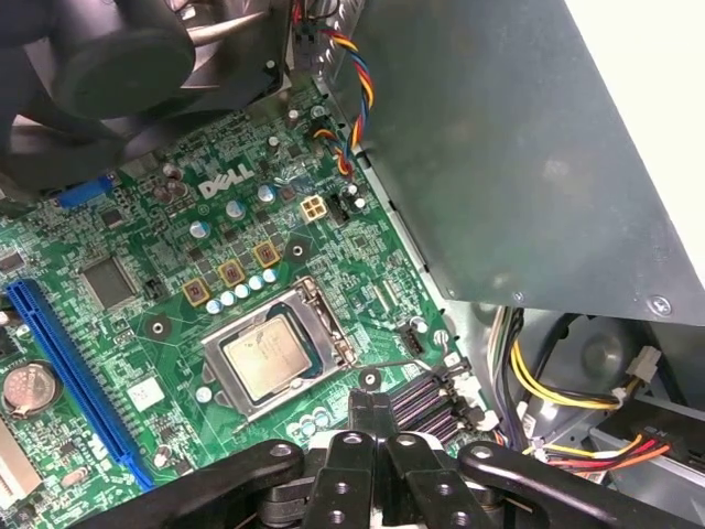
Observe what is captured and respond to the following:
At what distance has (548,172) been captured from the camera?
0.393 feet

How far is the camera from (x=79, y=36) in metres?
0.09

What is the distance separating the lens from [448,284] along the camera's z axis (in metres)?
0.23

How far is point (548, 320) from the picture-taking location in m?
0.26

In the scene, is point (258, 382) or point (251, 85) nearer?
point (251, 85)

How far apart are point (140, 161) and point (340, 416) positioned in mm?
155

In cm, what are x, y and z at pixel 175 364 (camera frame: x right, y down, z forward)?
(-8.3, 4.3, 20.6)

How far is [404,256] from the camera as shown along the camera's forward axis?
230 millimetres

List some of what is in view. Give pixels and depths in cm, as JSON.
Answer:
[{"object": "grey metal box", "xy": [496, 165], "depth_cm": 13.9}, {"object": "green motherboard", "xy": [166, 277], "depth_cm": 20.5}, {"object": "cpu", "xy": [267, 362], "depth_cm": 20.9}]

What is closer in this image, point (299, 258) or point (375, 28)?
point (375, 28)

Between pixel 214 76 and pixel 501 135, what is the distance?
99 mm

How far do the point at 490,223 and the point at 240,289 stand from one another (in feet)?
0.38

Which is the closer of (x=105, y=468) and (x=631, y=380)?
(x=105, y=468)

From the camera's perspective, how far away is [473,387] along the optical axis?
8.51 inches

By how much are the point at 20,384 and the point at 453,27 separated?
21.8 centimetres

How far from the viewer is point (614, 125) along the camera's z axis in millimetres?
94

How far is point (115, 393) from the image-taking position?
200 millimetres

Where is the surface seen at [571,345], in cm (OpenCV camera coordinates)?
(13.3, 4.4, 26.1)
